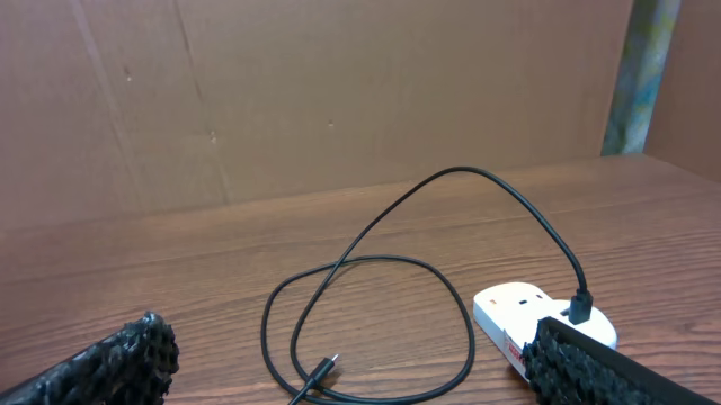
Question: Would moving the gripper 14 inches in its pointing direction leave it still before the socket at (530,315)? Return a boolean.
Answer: false

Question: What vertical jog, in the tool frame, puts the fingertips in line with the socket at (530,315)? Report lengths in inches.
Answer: 5.1 inches down

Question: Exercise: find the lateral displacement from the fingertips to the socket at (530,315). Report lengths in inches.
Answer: 5.3 inches right

